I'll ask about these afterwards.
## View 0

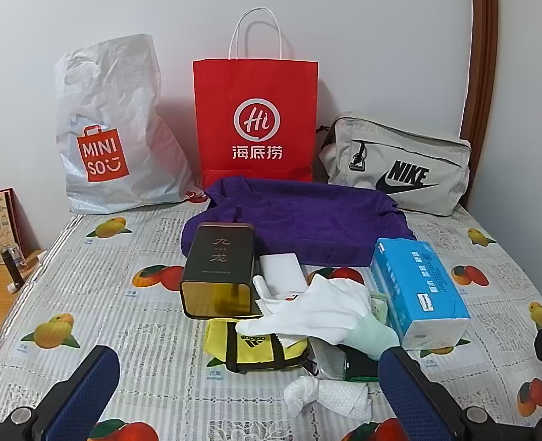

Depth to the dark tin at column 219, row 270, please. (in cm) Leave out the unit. 33.4
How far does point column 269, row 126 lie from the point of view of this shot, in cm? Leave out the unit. 56.5
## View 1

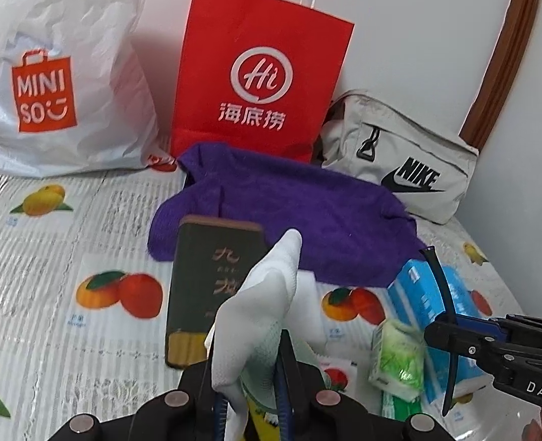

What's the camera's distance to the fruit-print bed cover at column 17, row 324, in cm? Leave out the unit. 18.9
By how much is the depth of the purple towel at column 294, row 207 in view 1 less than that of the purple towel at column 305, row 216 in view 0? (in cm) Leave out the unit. 12.3
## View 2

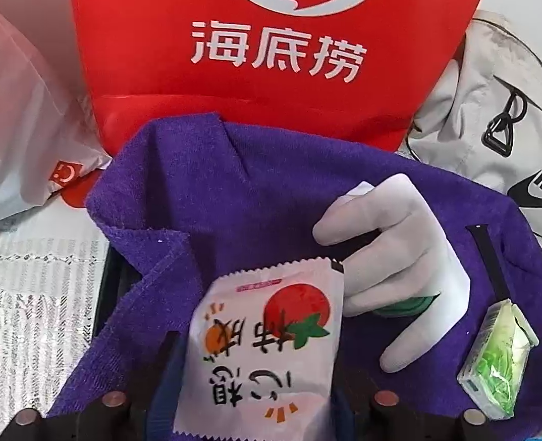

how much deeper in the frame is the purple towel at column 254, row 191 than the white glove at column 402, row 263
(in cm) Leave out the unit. 3.2
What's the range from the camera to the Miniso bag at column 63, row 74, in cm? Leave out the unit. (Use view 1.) 25.2
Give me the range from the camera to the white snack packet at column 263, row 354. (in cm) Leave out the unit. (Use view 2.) 9.4
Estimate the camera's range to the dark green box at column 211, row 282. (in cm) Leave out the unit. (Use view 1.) 21.7
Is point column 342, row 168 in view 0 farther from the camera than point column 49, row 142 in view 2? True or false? true
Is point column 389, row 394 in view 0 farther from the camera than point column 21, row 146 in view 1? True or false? false
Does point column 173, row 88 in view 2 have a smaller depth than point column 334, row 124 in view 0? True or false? true
